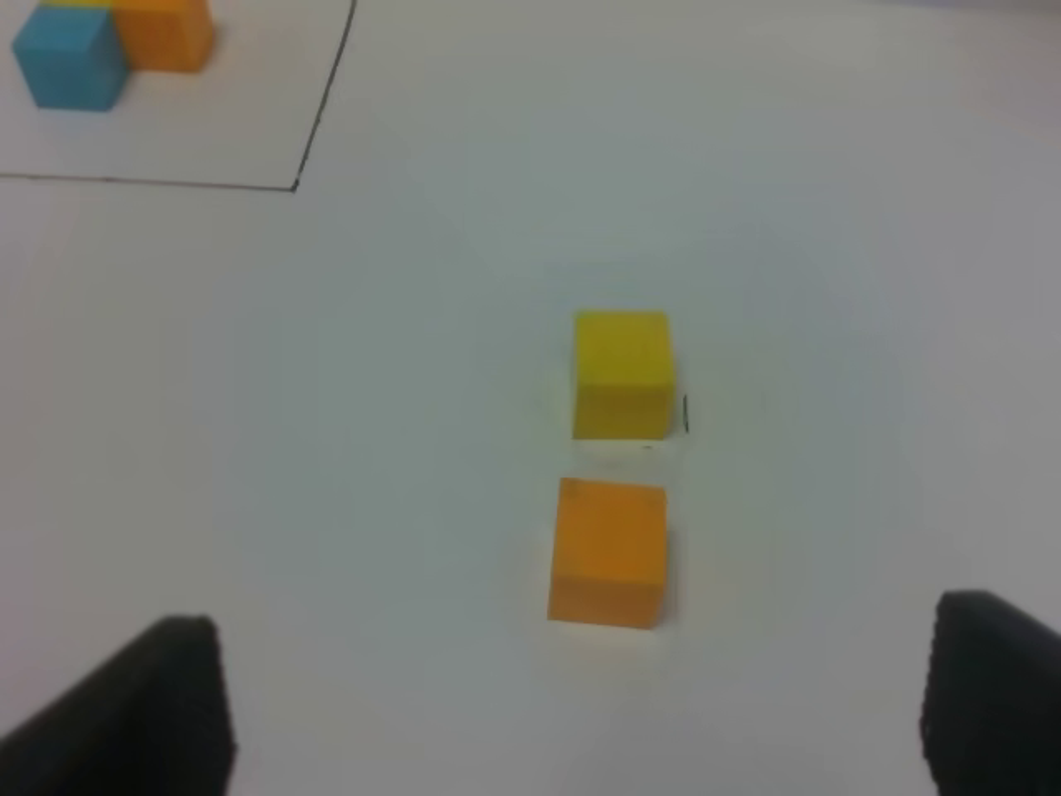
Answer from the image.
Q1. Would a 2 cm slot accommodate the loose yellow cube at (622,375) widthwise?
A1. Nope.

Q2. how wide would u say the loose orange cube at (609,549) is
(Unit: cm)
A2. It's about 4.0 cm across.

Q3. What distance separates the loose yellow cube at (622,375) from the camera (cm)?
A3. Close to 40.3 cm.

